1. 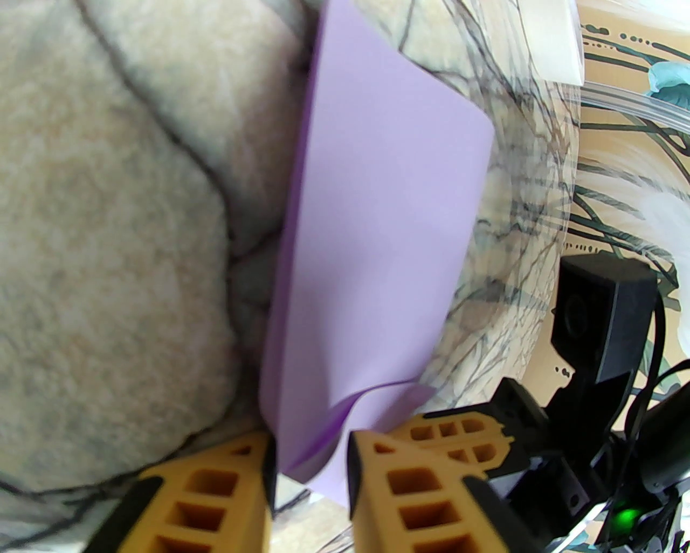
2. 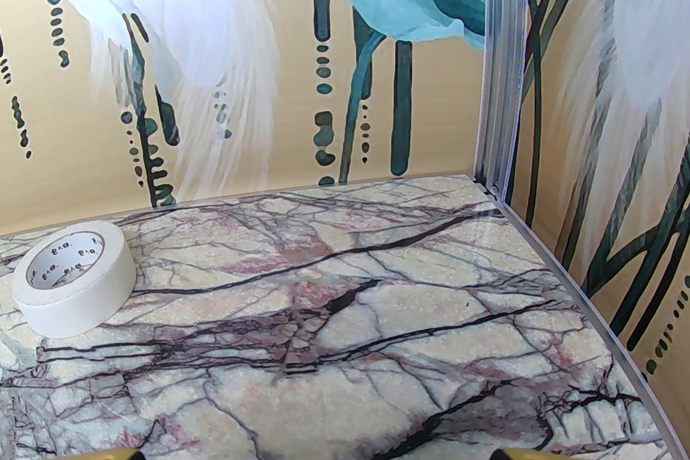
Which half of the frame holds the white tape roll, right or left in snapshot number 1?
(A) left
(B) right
B
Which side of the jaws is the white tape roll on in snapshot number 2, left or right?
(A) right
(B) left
B
